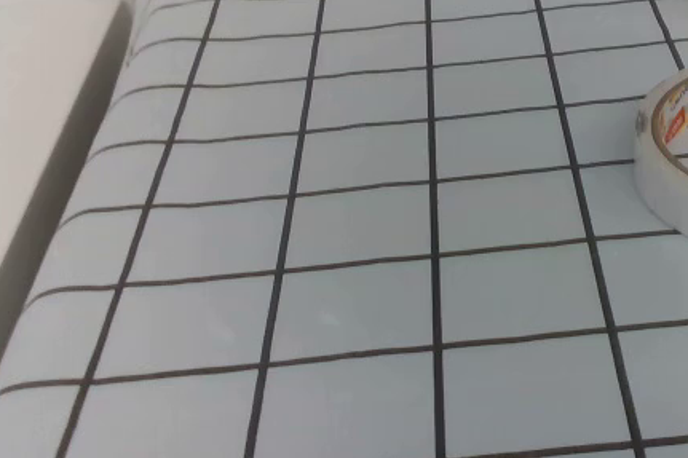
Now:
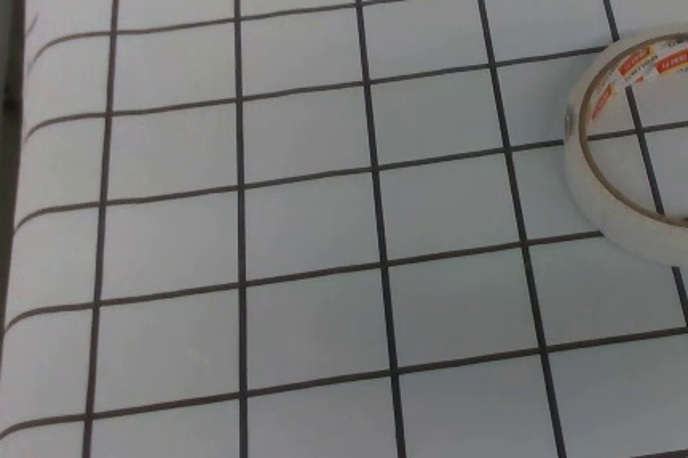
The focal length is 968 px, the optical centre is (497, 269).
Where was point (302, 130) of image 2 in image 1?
[361, 153]
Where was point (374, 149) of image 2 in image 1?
[433, 167]
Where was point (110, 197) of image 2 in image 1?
[157, 201]
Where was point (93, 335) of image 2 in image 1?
[110, 310]
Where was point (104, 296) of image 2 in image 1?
[131, 278]
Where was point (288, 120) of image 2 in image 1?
[348, 146]
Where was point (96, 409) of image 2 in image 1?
[99, 374]
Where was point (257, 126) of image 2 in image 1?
[316, 151]
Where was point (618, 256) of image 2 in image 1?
out of view
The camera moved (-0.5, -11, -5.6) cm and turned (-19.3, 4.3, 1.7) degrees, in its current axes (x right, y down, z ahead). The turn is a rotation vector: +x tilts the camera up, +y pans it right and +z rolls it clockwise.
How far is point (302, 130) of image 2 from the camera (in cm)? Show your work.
Same point in image 1: (361, 153)
Lens distortion: small
With the camera's turn undone = (361, 153) rotated by (19.3, -4.3, -1.7) degrees = (258, -205)
Disparity in y = -205 - 130 = -335 px
Pixels from centre = -205 - 269 = -474 px
Depth = (focal length × move down - pixels from centre × move ahead) / disparity = (968 × (-11) - (-474) × (-5.6)) / (-335) = (-10648 - 2654.4) / (-335) = -13302.4 / (-335) = 39.7 cm
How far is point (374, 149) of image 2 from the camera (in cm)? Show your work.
Same point in image 1: (433, 167)
Lens distortion: small
With the camera's turn undone = (433, 167) rotated by (19.3, -4.3, -1.7) degrees = (340, -188)
Disparity in y = -188 - 149 = -337 px
Pixels from centre = -188 - 269 = -457 px
Depth = (focal length × move down - pixels from centre × move ahead) / disparity = (968 × (-11) - (-457) × (-5.6)) / (-337) = (-10648 - 2559.2) / (-337) = -13207.2 / (-337) = 39.2 cm
